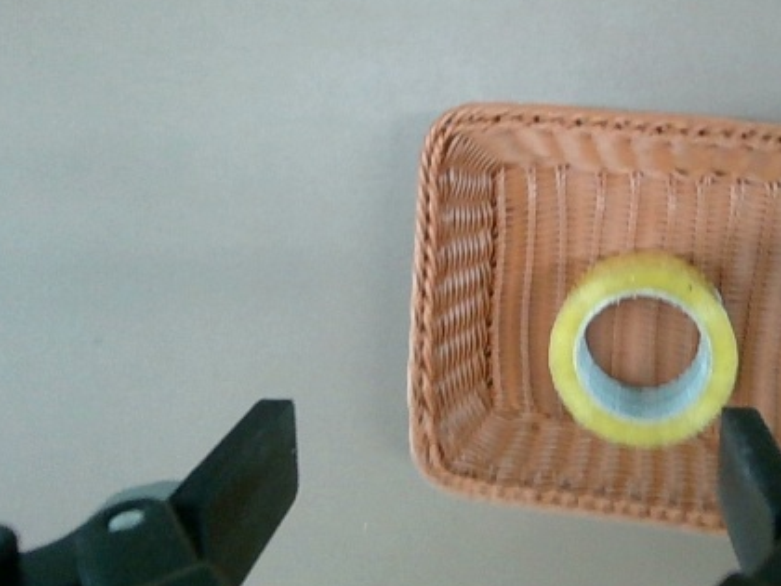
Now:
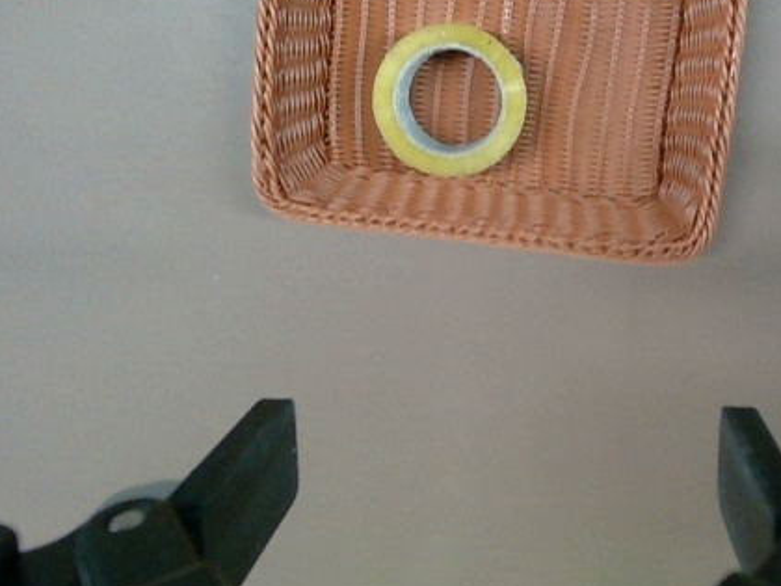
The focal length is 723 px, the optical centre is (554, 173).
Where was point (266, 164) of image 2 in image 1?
[425, 428]
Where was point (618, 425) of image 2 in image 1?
out of view
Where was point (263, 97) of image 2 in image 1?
[421, 353]
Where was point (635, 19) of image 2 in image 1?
out of view
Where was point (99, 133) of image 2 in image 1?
[242, 369]
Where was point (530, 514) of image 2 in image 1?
out of view
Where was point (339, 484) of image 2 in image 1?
out of view
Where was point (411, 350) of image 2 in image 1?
out of view
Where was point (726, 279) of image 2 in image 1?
out of view
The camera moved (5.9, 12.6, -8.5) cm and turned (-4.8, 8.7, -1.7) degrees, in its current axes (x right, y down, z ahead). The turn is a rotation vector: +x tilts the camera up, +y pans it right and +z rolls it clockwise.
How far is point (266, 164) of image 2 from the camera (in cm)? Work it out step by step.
Match in image 1: (425, 428)
Lens distortion: small
Corrected for the turn = (425, 428) rotated by (4.8, -8.7, 1.7) degrees = (306, 365)
Shift in y = 365 - 164 = 201 px
Pixels from centre = 365 - 173 = 192 px
Depth = (focal length · move down - pixels from centre · move ahead) / shift = (723 · 12.6 - 192 · (-8.5)) / 201 = (9109.8 - (-1632)) / 201 = 10741.8 / 201 = 53.4 cm
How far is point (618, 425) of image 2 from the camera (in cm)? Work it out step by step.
Match in image 1: out of view, so can't triangulate
Depth by eye ≈ 62.2 cm
